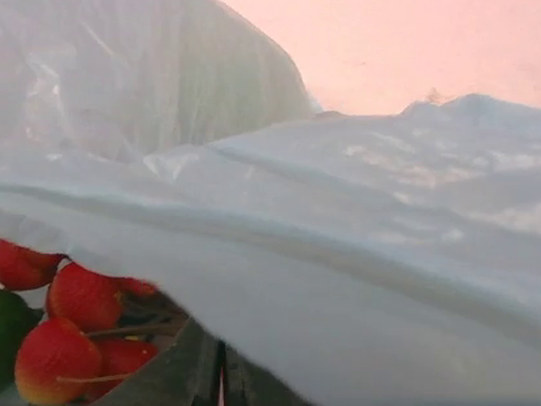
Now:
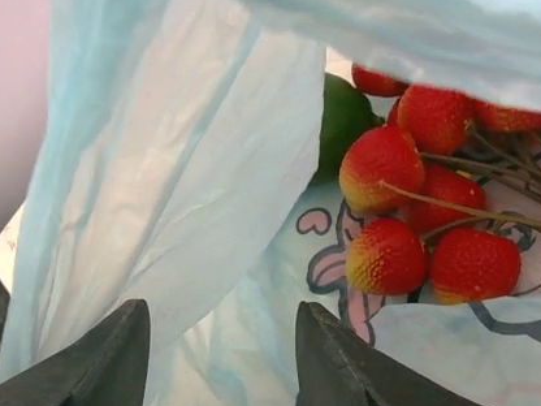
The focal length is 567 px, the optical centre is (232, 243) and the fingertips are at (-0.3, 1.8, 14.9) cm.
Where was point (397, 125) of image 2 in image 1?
[56, 316]
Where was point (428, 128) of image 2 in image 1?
[85, 311]
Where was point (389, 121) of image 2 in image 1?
[48, 313]
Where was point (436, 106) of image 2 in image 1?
[84, 291]
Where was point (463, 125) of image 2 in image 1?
[115, 298]
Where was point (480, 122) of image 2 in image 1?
[128, 292]
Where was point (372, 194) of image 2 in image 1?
[59, 392]
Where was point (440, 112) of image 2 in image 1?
[90, 295]
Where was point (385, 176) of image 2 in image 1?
[63, 371]
